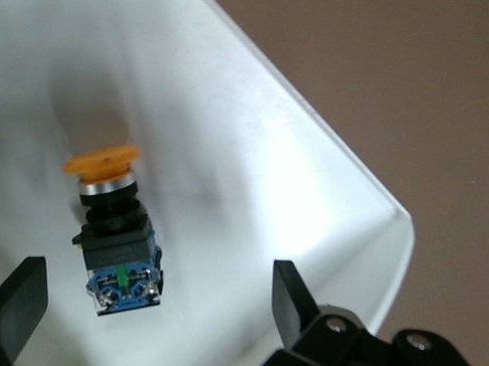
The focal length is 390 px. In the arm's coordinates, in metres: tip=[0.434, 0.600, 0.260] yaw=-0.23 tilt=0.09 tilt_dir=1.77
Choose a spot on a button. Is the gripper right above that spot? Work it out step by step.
Button: at (112, 228)
Where the gripper would land: (171, 236)
Error right in the picture ≈ -0.026 m
Error up in the picture ≈ 0.013 m
Picture right, in the arm's axes = (cos(yaw), sin(yaw)) = (cos(-0.23), sin(-0.23)) = (0.974, -0.228)
Picture up, in the arm's axes = (-sin(yaw), cos(yaw)) = (0.228, 0.974)
Move = error right · picture right + error up · picture up = -0.026 · (0.974, -0.228) + 0.013 · (0.228, 0.974) = (-0.022, 0.019) m
Target = tip + move = (0.434, 0.600) + (-0.022, 0.019) = (0.412, 0.619) m
Length of the move = √((-0.022)² + 0.019²) = 0.029 m
Lined up (within 0.02 m)? 0.029 ≥ 0.02, so no
